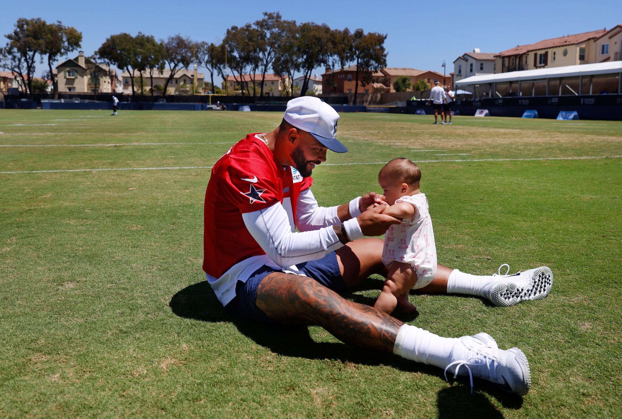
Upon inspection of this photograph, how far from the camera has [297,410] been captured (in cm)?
204

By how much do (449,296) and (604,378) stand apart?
1163 millimetres

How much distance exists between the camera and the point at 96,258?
4.01m

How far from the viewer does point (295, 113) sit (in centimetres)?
270

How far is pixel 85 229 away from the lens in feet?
15.9

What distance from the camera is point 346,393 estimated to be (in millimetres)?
2176

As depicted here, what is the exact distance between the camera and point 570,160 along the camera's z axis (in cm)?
972

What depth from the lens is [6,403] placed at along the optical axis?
2.06m

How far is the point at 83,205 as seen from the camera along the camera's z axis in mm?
5957

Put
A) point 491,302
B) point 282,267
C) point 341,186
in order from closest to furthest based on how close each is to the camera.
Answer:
point 282,267, point 491,302, point 341,186

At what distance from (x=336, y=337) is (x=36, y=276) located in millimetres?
2481

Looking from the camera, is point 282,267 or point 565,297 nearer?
point 282,267

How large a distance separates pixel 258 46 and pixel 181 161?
242ft

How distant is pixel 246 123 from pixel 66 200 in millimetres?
19626

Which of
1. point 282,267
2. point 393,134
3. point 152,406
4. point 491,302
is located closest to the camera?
point 152,406

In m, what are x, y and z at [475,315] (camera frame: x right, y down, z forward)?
(1.05, 0.68, 3.00)

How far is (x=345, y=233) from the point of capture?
2.52m

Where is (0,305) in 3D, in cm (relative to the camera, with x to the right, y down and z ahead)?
(-202, 63, 305)

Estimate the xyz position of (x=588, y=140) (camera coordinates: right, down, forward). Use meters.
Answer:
(8.30, -2.06, 14.02)

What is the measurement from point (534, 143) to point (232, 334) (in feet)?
42.1

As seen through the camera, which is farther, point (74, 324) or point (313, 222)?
point (313, 222)

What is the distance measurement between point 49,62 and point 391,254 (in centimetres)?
8988

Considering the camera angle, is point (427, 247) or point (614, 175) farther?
point (614, 175)
